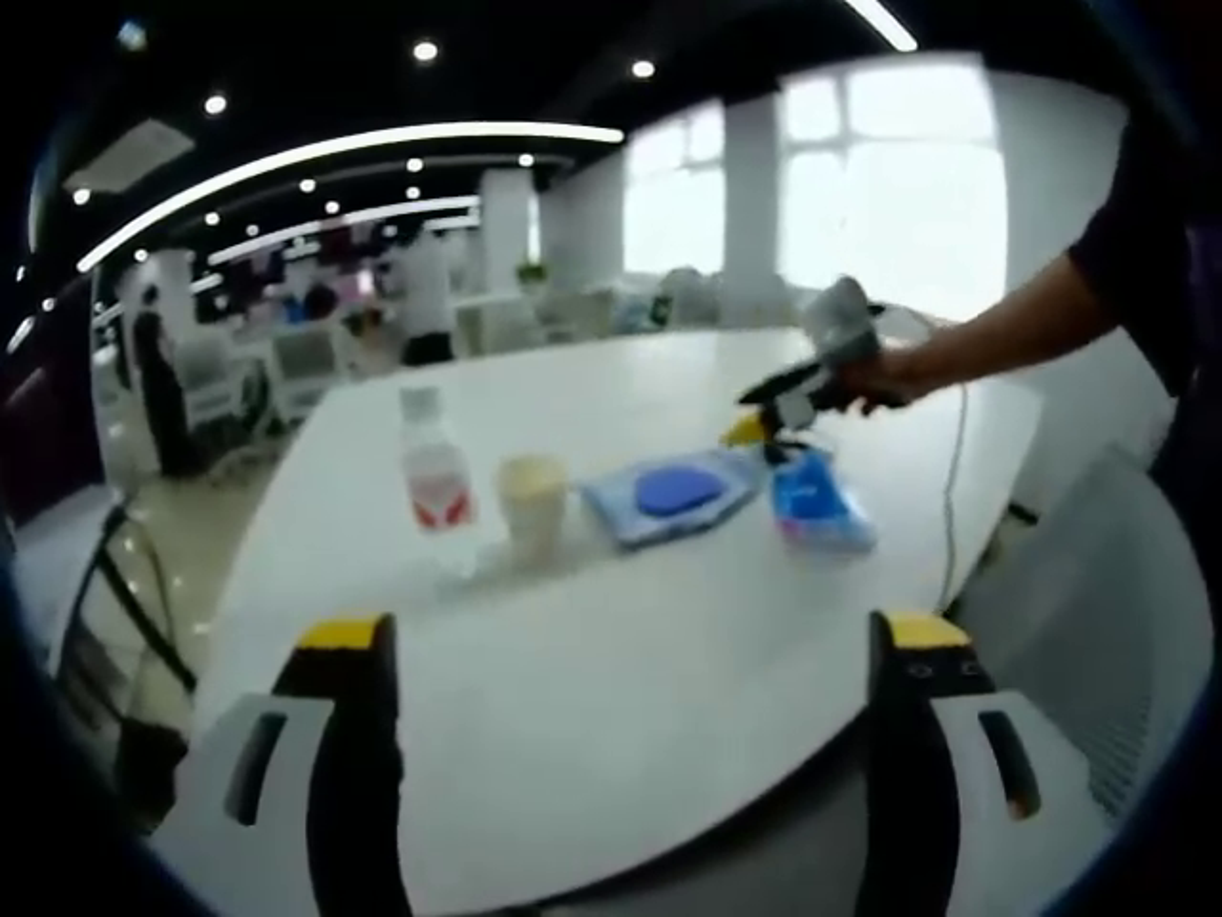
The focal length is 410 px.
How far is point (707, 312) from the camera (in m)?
2.416
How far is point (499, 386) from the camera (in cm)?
84.9
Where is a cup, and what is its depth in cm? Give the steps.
Pixel: (531, 482)
Opposite edges: (503, 511), (564, 511)
Span in pixels = 564 - 503 = 61 px
Real span ≈ 5.3 cm
Depth = focal length · real span / span in pixels = 410 · 5.3 / 61 = 35.6 cm
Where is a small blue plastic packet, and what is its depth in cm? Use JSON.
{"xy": [816, 514], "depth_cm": 39.2}
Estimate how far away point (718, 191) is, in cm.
319.5
